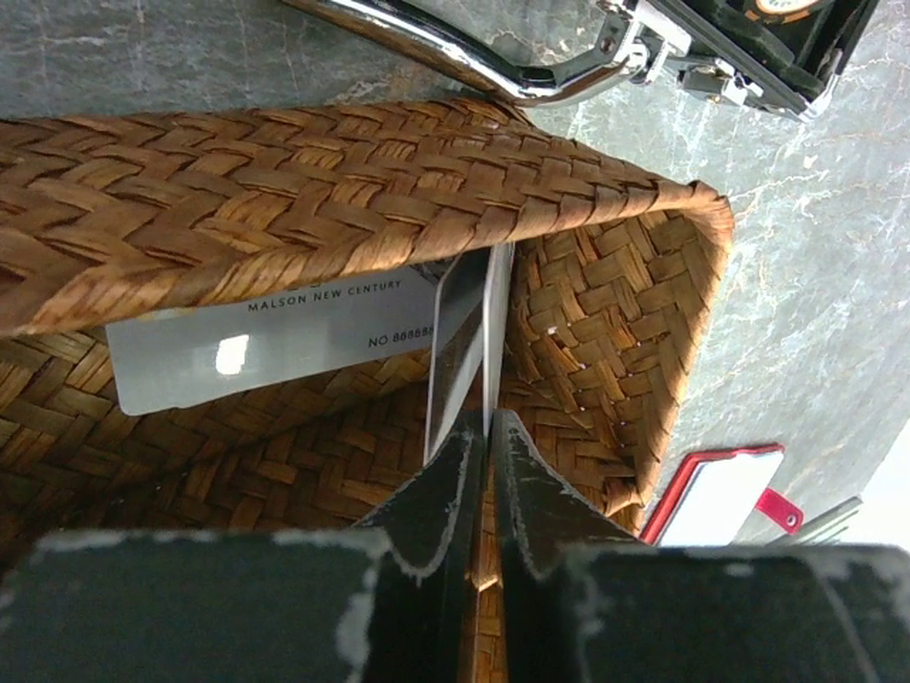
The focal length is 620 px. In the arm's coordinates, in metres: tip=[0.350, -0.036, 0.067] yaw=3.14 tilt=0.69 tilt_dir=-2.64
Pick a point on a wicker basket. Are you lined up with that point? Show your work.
Wicker basket: pixel (70, 224)
Spot straight below the gripper: (418, 358)
Offset right in the picture ≈ -0.067 m
Offset up in the picture ≈ 0.066 m
Picture right, in the arm's axes = (cos(yaw), sin(yaw)) = (cos(3.14), sin(3.14)) = (-1.000, 0.002)
Picture up, in the arm's axes = (-sin(yaw), cos(yaw)) = (-0.002, -1.000)
Move = offset right × picture right + offset up × picture up = -0.067 × (-1.000, 0.002) + 0.066 × (-0.002, -1.000) = (0.067, -0.066) m
New position = tip + move = (0.350, -0.036) + (0.067, -0.066) = (0.417, -0.102) m
Length of the move = √(0.067² + (-0.066)²) = 0.094 m
Lined up (within 0.02 m)? 0.094 ≥ 0.02, so no
